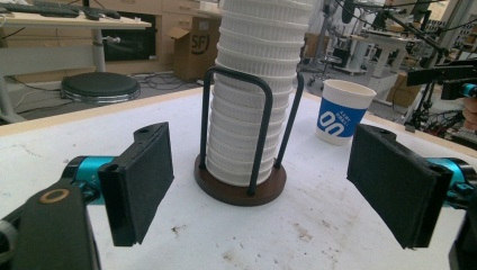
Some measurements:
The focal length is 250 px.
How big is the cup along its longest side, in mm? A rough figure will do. Probably 110 millimeters.
